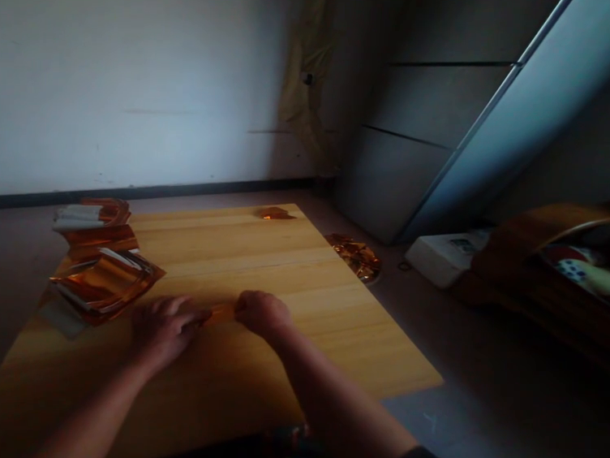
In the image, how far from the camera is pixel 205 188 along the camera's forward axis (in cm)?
178.0

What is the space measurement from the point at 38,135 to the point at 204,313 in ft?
5.715

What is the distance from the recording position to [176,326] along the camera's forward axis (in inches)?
14.57

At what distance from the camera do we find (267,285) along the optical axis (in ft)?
1.730

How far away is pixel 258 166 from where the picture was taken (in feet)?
5.732

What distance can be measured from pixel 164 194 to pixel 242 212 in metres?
1.359

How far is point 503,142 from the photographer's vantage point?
1.113 meters

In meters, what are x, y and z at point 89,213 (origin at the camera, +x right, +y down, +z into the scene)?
(-0.471, -0.041, 0.482)

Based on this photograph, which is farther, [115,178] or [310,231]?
[115,178]

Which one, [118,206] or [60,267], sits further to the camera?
[118,206]

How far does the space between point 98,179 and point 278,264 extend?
1.558 metres

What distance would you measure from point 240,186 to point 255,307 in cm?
165.8

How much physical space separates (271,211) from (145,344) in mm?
508

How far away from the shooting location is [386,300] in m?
1.457

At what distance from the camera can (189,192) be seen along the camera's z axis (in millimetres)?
1764

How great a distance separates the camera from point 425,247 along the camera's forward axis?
1.387 metres

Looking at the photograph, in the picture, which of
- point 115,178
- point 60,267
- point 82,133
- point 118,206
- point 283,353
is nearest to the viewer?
point 283,353

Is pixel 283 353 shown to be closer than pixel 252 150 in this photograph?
Yes

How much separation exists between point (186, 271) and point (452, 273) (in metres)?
1.148

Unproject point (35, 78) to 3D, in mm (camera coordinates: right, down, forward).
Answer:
(-1406, -1043, 984)

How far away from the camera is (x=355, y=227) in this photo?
1.655 metres

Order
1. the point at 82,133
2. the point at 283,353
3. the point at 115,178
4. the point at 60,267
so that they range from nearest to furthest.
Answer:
the point at 283,353 → the point at 60,267 → the point at 82,133 → the point at 115,178

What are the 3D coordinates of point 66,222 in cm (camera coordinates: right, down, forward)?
(-51.8, -1.5, 47.2)
